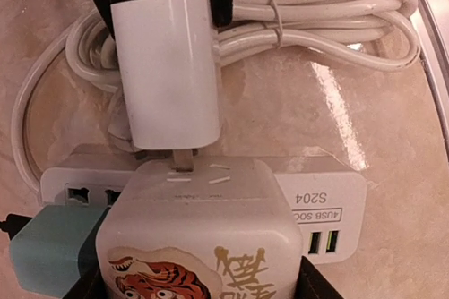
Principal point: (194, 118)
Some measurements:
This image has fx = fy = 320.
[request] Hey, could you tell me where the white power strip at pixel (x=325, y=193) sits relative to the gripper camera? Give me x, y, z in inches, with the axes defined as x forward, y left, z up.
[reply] (5.3, -2.4, -1.3)
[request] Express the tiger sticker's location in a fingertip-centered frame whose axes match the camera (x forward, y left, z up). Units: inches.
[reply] (-0.7, 0.3, 0.3)
